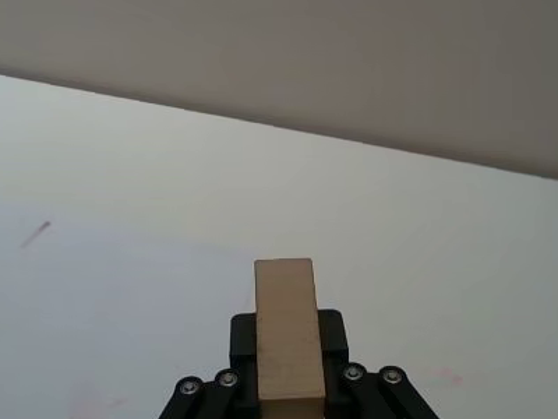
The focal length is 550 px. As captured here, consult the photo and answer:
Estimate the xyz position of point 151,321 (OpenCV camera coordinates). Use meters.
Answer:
(-0.064, 0.057, 0.278)

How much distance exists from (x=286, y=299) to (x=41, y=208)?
0.715ft

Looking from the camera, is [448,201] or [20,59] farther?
[20,59]

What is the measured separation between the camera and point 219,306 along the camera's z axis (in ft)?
0.953

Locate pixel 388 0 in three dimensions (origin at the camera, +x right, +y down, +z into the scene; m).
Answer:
(0.067, -0.127, 0.330)

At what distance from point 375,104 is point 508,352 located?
18.3 cm

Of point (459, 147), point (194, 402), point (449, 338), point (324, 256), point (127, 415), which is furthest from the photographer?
point (459, 147)

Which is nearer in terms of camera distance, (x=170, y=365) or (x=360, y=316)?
(x=170, y=365)

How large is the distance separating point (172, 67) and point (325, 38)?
11.7 centimetres

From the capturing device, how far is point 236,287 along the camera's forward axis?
0.983 ft

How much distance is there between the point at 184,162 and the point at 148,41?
0.322 feet

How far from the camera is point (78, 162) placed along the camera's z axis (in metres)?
0.355

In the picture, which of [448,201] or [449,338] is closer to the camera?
[449,338]

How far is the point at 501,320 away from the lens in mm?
295

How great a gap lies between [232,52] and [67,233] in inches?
6.52

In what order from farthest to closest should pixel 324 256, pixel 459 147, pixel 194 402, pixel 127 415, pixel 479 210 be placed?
pixel 459 147 → pixel 479 210 → pixel 324 256 → pixel 127 415 → pixel 194 402

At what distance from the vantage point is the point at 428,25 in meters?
0.335

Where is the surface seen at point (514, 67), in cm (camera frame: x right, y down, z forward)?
(14.7, -8.9, 34.1)

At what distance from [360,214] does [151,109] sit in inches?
6.88

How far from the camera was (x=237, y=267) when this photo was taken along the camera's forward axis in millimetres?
308

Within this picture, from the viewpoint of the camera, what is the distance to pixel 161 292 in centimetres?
29.3

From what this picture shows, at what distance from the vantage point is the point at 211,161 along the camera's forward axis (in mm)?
365

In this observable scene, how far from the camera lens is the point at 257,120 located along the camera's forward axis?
412mm
